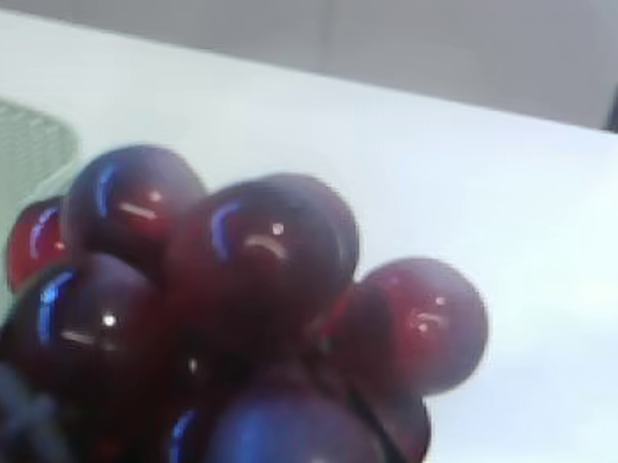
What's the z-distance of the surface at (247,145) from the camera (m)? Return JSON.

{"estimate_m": 0.609}

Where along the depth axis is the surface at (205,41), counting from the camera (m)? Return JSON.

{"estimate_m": 1.067}

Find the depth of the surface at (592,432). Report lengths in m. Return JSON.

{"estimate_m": 0.446}

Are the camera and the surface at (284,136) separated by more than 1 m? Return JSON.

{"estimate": false}

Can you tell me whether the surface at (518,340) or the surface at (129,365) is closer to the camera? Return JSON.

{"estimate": "surface at (129,365)"}

